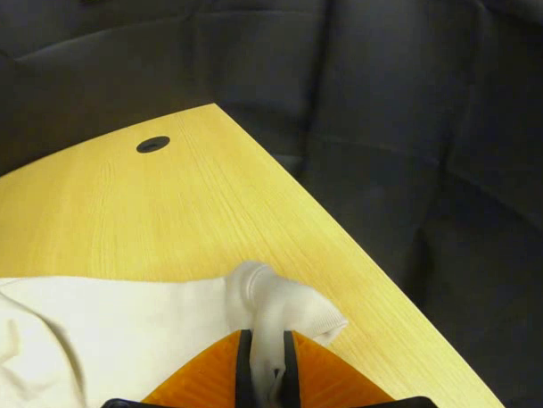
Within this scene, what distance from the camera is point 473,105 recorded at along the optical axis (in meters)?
0.377

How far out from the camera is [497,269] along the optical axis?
1.248ft

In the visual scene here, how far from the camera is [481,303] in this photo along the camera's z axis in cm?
39.7

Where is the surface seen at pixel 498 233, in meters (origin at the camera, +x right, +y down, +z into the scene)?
(0.400, 0.053, 0.382)

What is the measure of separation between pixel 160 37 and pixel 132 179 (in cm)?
32.1

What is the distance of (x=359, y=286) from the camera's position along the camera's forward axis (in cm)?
18.1

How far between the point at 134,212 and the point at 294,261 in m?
0.172

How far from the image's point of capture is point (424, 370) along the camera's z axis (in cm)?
12.4

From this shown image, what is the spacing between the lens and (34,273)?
0.650 feet

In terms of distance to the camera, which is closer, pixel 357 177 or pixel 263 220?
pixel 263 220

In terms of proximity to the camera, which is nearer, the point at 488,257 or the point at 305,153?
the point at 488,257

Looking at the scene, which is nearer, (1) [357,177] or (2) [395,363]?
(2) [395,363]

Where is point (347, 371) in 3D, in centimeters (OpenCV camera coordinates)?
(3.1, 7.3, 9.1)

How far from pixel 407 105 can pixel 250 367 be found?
0.523m

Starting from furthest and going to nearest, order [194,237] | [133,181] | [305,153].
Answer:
[305,153] > [133,181] > [194,237]

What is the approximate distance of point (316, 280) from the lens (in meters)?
0.188

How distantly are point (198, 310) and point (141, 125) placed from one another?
451mm

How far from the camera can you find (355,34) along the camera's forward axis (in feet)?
1.438

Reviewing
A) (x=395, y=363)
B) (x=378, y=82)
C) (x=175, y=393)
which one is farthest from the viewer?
(x=378, y=82)

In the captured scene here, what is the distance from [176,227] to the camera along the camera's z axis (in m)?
0.242

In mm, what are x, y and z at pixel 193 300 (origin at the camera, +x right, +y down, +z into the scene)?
(-52, 73, 177)

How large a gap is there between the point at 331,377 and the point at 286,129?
1.934 ft

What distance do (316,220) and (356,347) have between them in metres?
0.124
